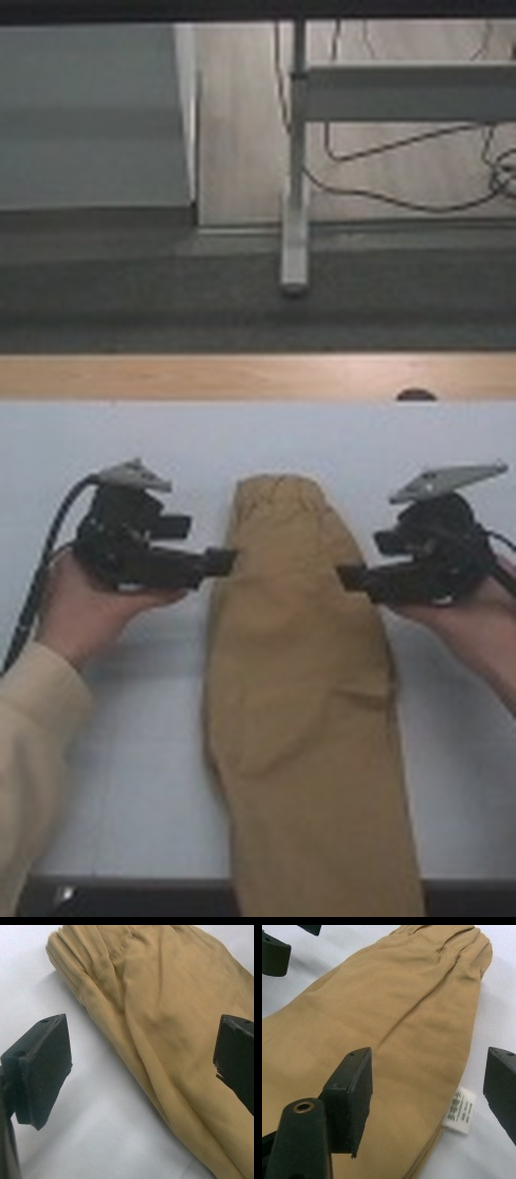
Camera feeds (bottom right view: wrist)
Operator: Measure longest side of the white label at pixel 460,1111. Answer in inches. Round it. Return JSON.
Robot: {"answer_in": 1}
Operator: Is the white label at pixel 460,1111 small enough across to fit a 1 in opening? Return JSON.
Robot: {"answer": true}
